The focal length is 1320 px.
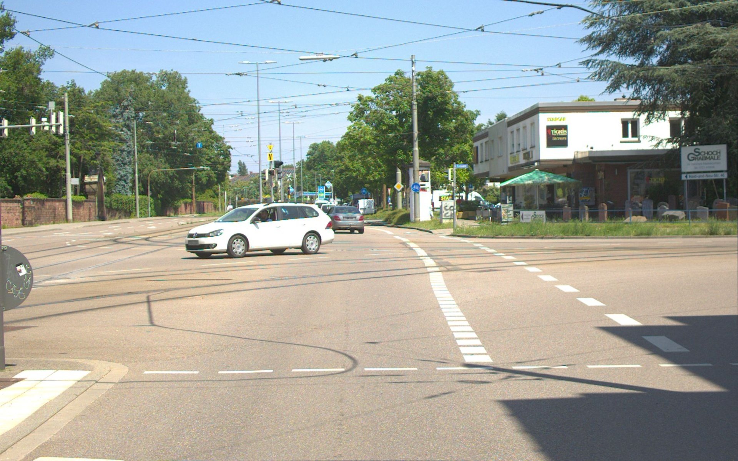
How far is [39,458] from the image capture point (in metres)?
7.91

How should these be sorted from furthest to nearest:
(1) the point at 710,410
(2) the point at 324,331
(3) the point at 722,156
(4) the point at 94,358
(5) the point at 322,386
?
(3) the point at 722,156, (2) the point at 324,331, (4) the point at 94,358, (5) the point at 322,386, (1) the point at 710,410

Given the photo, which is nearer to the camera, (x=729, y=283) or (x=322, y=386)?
(x=322, y=386)

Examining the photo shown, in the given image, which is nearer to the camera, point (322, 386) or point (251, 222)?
point (322, 386)

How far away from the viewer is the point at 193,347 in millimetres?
13977

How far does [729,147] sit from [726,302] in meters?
45.6

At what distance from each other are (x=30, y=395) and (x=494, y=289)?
12771 millimetres

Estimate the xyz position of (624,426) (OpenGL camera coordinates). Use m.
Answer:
(1.77, -1.37, -9.06)

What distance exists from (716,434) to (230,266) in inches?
918

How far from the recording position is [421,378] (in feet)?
37.6

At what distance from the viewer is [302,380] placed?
11.3 metres

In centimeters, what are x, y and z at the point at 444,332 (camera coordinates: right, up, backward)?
(89, -122, -1515)

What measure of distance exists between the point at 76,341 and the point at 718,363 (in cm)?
691

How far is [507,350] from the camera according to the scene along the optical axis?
43.9 feet

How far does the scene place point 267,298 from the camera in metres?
20.8

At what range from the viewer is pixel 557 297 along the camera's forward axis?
66.7 ft

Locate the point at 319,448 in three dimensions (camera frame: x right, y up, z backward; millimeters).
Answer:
(-300, -1402, -8328)

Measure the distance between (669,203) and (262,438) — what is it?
62180 millimetres

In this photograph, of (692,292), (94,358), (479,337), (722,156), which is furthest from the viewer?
(722,156)

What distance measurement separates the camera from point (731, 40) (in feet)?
191

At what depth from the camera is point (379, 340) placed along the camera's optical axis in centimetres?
1449

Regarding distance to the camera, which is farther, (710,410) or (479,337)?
(479,337)

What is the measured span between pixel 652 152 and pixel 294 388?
63501mm
